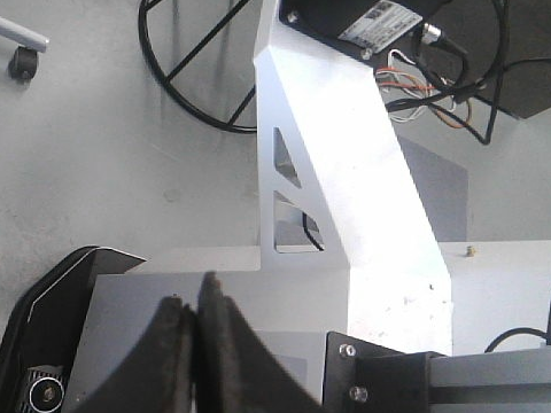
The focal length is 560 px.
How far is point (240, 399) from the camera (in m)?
0.079
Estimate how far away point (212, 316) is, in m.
0.111
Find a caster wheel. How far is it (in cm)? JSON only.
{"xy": [23, 63], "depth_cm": 114.2}
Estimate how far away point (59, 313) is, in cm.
94.2
